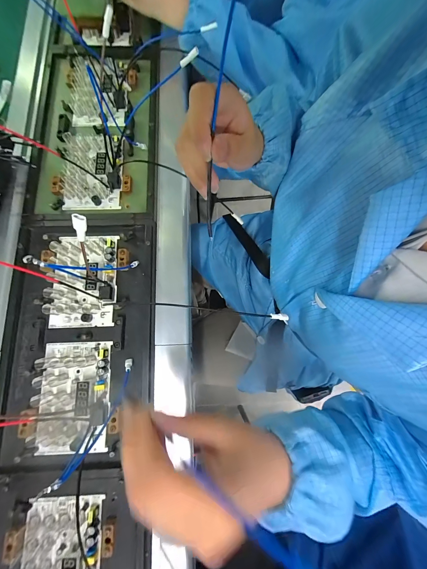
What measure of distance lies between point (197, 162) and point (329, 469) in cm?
25.8

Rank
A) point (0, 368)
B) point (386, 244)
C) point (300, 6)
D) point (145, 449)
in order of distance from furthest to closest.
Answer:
point (300, 6) > point (0, 368) > point (386, 244) > point (145, 449)

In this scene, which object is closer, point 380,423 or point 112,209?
point 380,423

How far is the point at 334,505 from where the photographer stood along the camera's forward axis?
16.5cm

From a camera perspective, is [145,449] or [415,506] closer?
[145,449]

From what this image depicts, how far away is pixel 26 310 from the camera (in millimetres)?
325

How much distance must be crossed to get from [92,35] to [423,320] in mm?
688

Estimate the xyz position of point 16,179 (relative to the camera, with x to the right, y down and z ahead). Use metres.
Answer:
(-0.305, -0.163, 0.357)

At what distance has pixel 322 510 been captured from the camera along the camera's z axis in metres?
0.165

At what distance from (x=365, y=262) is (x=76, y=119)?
492 mm

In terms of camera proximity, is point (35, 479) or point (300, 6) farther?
point (300, 6)

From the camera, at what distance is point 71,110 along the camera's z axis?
39.1cm

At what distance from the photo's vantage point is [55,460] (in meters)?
0.288

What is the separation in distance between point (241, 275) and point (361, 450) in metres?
0.357

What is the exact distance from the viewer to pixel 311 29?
0.366 meters

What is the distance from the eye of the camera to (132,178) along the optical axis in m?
0.372

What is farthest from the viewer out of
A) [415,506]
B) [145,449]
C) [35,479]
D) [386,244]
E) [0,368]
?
[0,368]

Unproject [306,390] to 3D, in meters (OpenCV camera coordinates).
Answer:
(0.207, 0.237, 0.514)

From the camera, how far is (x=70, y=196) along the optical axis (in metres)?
0.362

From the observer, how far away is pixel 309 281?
0.848 feet

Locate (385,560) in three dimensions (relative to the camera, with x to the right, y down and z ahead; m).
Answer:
(0.285, 0.458, 0.382)

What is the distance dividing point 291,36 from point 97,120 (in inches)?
13.74

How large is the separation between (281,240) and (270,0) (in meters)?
0.436
